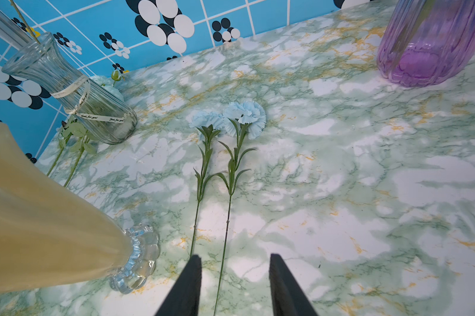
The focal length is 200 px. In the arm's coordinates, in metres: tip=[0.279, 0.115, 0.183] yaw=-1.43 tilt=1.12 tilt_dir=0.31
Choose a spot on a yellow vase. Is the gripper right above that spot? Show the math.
Yellow vase: pixel (22, 236)
Where the gripper would land: (279, 290)
Gap right in the image ≈ -0.180 m
Gap up in the image ≈ 0.027 m
Image right, in the arm's axes = (cos(yaw), sin(yaw)) = (cos(-1.43), sin(-1.43)) = (0.140, -0.990)
Image up, in the arm's axes = (-sin(yaw), cos(yaw)) = (0.990, 0.140)
Move = gap right × image right + gap up × image up = -0.180 × (0.140, -0.990) + 0.027 × (0.990, 0.140) = (0.002, 0.182) m
Goal = tip + move = (0.279, 0.115) + (0.002, 0.182) = (0.281, 0.297) m
Length of the move = √(0.002² + 0.182²) = 0.182 m
Lined up (within 0.02 m)? 0.182 ≥ 0.02, so no
